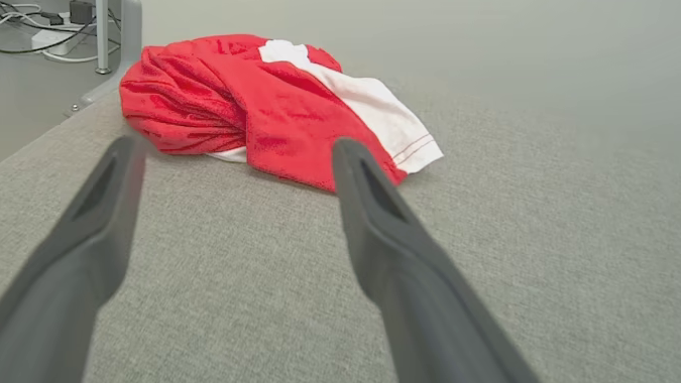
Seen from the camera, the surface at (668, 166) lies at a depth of 444 mm.
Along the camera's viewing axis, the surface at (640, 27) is 702 mm out.
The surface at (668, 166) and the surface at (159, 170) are 404 mm apart.
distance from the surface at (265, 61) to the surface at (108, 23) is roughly 864 mm
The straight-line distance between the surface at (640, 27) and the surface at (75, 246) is 804 mm.
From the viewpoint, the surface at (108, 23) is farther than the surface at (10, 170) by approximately 753 mm.
